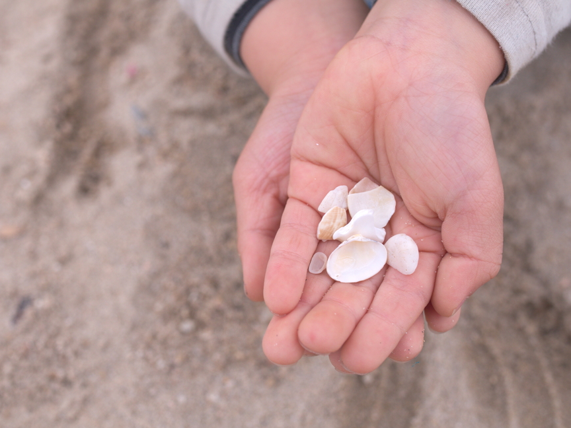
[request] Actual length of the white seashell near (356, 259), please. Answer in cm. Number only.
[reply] 2.2
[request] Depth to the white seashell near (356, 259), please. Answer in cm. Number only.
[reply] 23.5
